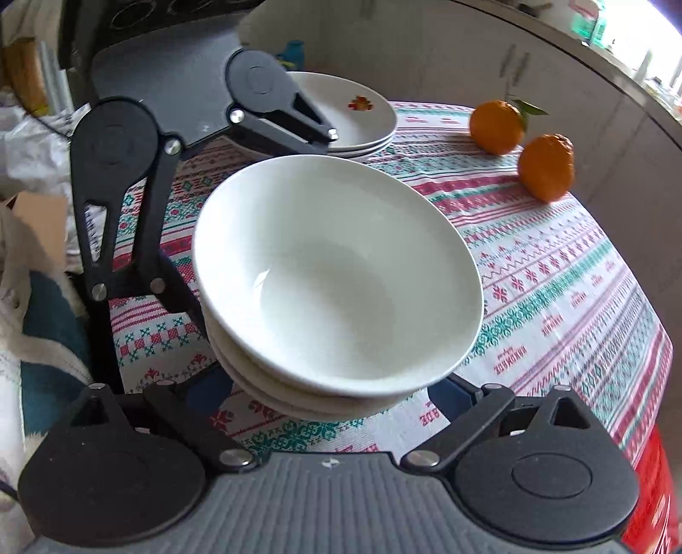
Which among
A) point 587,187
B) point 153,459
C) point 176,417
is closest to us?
point 153,459

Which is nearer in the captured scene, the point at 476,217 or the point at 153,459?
the point at 153,459

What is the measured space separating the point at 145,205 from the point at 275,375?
9.5 centimetres

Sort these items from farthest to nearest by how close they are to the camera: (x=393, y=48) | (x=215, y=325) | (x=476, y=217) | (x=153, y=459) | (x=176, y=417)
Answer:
1. (x=393, y=48)
2. (x=476, y=217)
3. (x=215, y=325)
4. (x=176, y=417)
5. (x=153, y=459)

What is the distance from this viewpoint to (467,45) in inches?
32.19

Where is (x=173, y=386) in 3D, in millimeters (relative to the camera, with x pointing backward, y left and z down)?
(-97, 54, 33)

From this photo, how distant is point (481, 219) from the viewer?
0.289 meters

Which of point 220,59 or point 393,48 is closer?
point 220,59

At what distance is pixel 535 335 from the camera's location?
0.221m

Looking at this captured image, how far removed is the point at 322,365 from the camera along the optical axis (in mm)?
123

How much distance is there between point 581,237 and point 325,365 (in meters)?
0.409

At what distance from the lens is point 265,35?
127.2cm

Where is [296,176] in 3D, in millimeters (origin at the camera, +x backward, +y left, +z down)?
(-129, 14, -50)

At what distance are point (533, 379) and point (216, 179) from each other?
12.15 inches

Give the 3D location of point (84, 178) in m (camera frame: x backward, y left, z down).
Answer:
(-0.094, 0.100, -0.046)

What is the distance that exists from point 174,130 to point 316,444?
171 mm

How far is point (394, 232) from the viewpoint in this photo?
0.141m

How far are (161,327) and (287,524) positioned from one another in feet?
0.547

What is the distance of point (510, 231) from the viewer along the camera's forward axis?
28.8 centimetres

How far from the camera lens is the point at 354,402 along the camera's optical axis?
89 mm

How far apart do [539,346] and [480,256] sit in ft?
0.311

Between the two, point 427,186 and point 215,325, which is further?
point 427,186

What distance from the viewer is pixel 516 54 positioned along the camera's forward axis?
68.4 centimetres
